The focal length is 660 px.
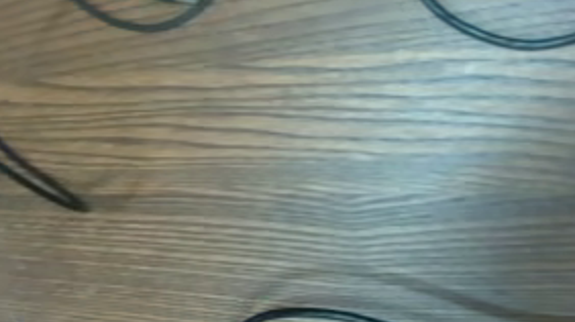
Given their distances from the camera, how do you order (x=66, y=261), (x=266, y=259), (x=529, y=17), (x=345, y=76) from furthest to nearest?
(x=66, y=261), (x=266, y=259), (x=345, y=76), (x=529, y=17)

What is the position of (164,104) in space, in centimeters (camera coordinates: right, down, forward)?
(-7.2, -3.3, 38.2)

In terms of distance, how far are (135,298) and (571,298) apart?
24.1 centimetres

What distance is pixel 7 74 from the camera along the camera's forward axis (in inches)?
16.43

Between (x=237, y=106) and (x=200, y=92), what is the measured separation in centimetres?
2.4

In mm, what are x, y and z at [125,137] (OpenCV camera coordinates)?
(-97, -14, 393)

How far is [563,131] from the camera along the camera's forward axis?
1.033 ft

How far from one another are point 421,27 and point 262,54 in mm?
86

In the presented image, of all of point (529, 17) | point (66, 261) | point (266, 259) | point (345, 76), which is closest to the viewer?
point (529, 17)

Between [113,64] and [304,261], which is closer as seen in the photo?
[304,261]

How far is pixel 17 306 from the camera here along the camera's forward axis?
1.411 feet

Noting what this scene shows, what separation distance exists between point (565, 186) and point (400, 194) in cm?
7.8

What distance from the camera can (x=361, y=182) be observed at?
1.143 feet

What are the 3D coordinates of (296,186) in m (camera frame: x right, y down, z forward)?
(0.005, 0.014, 0.361)

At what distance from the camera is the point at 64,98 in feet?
1.328

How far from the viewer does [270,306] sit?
372 millimetres

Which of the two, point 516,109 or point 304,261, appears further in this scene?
point 304,261

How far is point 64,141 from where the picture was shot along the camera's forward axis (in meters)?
0.407

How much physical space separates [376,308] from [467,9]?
6.29 inches

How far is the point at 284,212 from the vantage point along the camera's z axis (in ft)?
1.195

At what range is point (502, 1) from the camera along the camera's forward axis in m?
0.318

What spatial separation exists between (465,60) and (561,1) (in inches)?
1.98

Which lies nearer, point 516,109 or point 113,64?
point 516,109
